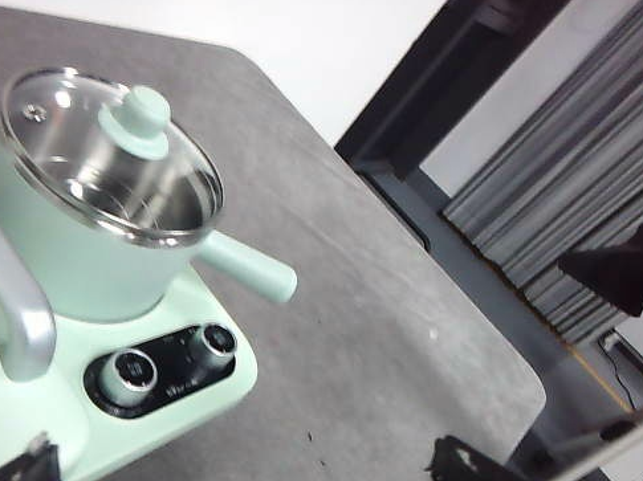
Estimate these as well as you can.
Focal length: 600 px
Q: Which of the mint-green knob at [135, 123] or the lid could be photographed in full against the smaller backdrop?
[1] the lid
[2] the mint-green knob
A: 2
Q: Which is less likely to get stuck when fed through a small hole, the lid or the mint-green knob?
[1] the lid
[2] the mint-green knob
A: 2
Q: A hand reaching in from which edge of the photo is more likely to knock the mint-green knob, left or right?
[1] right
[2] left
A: 2
